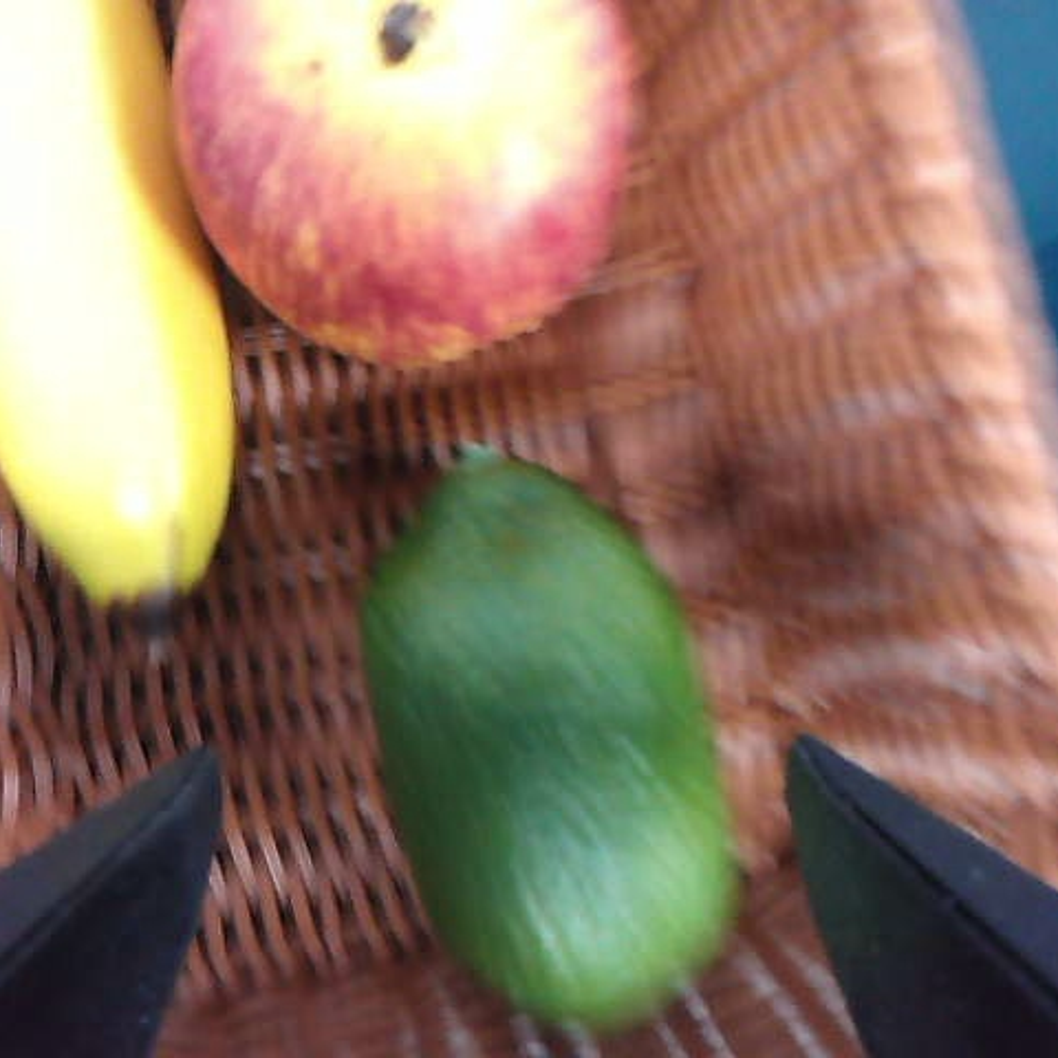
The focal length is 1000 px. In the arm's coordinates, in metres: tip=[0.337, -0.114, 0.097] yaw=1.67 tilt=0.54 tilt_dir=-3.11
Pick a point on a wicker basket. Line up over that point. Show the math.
Wicker basket: at (847, 441)
Going straight down, the gripper lands at: (512, 765)
Offset right in the picture ≈ 0.056 m
Offset up in the picture ≈ 0.051 m
Picture right, in the arm's axes = (cos(yaw), sin(yaw)) = (cos(1.67), sin(1.67)) = (-0.099, 0.995)
Picture up, in the arm's axes = (-sin(yaw), cos(yaw)) = (-0.995, -0.099)
Move = offset right × picture right + offset up × picture up = 0.056 × (-0.099, 0.995) + 0.051 × (-0.995, -0.099) = (-0.056, 0.051) m
New position = tip + move = (0.337, -0.114) + (-0.056, 0.051) = (0.281, -0.063) m
Length of the move = √((-0.056)² + 0.051²) = 0.076 m
Already lined up (within 0.02 m)? 0.076 ≥ 0.02, so no
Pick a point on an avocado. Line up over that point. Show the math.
Avocado: at (547, 737)
Going straight down, the gripper lands at: (512, 765)
Offset right in the picture ≈ 0.004 m
Offset up in the picture ≈ 0.004 m
Picture right, in the arm's axes = (cos(yaw), sin(yaw)) = (cos(1.67), sin(1.67)) = (-0.099, 0.995)
Picture up, in the arm's axes = (-sin(yaw), cos(yaw)) = (-0.995, -0.099)
Move = offset right × picture right + offset up × picture up = 0.004 × (-0.099, 0.995) + 0.004 × (-0.995, -0.099) = (-0.004, 0.004) m
New position = tip + move = (0.337, -0.114) + (-0.004, 0.004) = (0.333, -0.110) m
Length of the move = √((-0.004)² + 0.004²) = 0.006 m
Already lined up (within 0.02 m)? 0.006 < 0.02, so yes
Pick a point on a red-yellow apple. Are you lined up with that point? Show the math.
Red-yellow apple: at (402, 166)
Going straight down, the gripper lands at: (512, 765)
Offset right in the picture ≈ -0.015 m
Offset up in the picture ≈ 0.080 m
Picture right, in the arm's axes = (cos(yaw), sin(yaw)) = (cos(1.67), sin(1.67)) = (-0.099, 0.995)
Picture up, in the arm's axes = (-sin(yaw), cos(yaw)) = (-0.995, -0.099)
Move = offset right × picture right + offset up × picture up = -0.015 × (-0.099, 0.995) + 0.080 × (-0.995, -0.099) = (-0.078, -0.023) m
New position = tip + move = (0.337, -0.114) + (-0.078, -0.023) = (0.259, -0.137) m
Length of the move = √((-0.078)² + (-0.023)²) = 0.081 m
Lined up (within 0.02 m)? 0.081 ≥ 0.02, so no
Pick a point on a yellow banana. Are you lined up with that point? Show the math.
Yellow banana: at (76, 287)
Going straight down, the gripper lands at: (512, 765)
Offset right in the picture ≈ -0.065 m
Offset up in the picture ≈ 0.071 m
Picture right, in the arm's axes = (cos(yaw), sin(yaw)) = (cos(1.67), sin(1.67)) = (-0.099, 0.995)
Picture up, in the arm's axes = (-sin(yaw), cos(yaw)) = (-0.995, -0.099)
Move = offset right × picture right + offset up × picture up = -0.065 × (-0.099, 0.995) + 0.071 × (-0.995, -0.099) = (-0.064, -0.072) m
New position = tip + move = (0.337, -0.114) + (-0.064, -0.072) = (0.273, -0.186) m
Length of the move = √((-0.064)² + (-0.072)²) = 0.096 m
Lined up (within 0.02 m)? 0.096 ≥ 0.02, so no
